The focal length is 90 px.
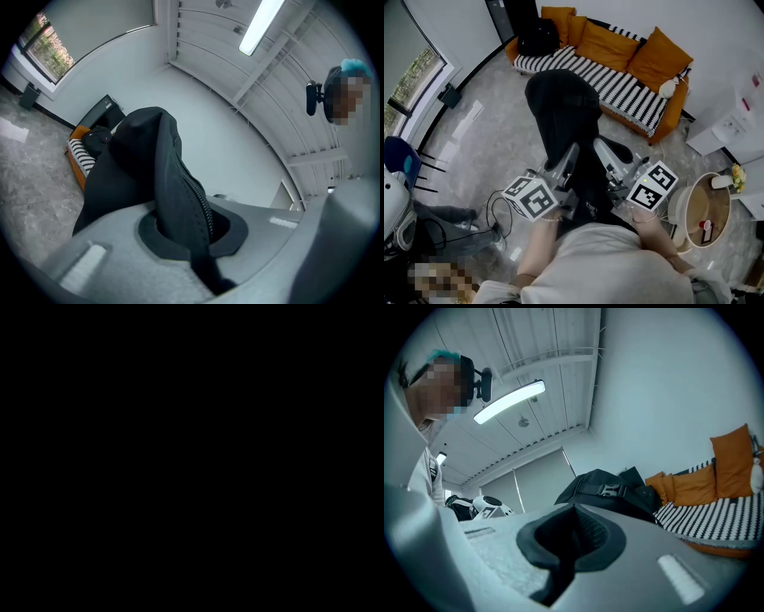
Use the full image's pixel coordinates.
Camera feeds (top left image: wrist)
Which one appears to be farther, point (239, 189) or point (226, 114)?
point (226, 114)

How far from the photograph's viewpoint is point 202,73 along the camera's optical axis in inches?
72.36

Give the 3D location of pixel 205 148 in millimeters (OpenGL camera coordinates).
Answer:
(292, 51, -1687)

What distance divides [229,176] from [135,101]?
256.1 centimetres

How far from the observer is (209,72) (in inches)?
67.82

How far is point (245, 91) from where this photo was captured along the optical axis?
1.383m

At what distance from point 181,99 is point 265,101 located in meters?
1.785

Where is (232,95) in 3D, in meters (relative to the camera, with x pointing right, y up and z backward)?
(0.979, 1.292, -1.748)

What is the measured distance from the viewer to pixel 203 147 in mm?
1689

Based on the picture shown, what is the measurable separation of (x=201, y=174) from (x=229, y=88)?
2037mm

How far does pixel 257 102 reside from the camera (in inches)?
58.90

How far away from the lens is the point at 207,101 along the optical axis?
191.8cm

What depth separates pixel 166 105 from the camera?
1.758m

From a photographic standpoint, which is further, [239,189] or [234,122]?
[234,122]

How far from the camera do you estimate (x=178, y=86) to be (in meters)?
1.908

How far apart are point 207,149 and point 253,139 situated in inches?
48.89
